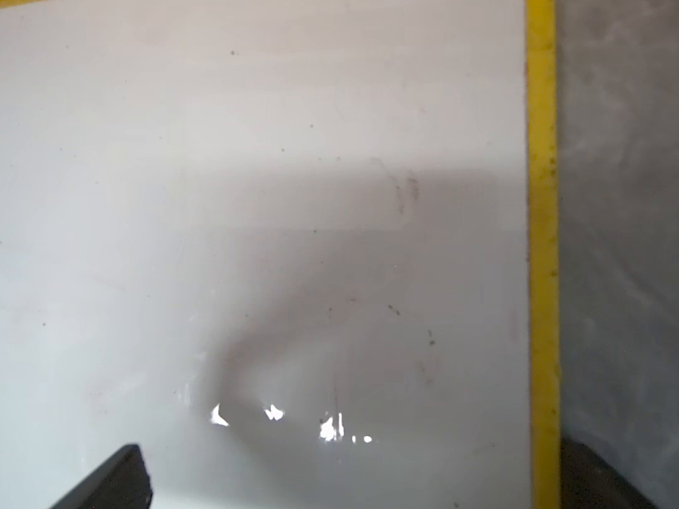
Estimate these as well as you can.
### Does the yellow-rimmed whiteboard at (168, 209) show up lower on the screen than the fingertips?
No.

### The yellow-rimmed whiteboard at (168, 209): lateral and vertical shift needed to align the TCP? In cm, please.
5.1 centimeters to the left, 4.2 centimeters up.

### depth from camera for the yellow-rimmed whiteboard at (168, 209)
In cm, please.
Roughly 11.3 centimeters.

